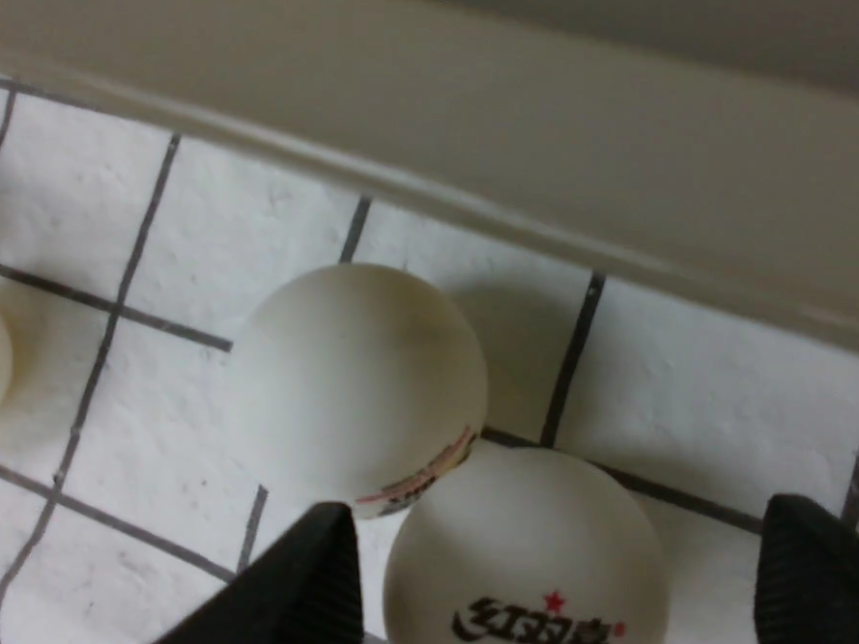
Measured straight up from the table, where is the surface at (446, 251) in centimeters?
About 0.0 cm.
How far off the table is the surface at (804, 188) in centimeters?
About 8.8 cm.
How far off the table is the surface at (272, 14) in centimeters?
About 8.8 cm.
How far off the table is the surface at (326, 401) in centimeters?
About 3.3 cm.
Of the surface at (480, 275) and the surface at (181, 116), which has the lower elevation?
The surface at (480, 275).
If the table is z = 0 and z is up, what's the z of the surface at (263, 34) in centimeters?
About 8.8 cm.
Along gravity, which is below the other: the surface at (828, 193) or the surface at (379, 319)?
The surface at (379, 319).
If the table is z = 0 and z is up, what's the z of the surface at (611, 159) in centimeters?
About 8.8 cm.
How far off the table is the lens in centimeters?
About 14.4 cm.
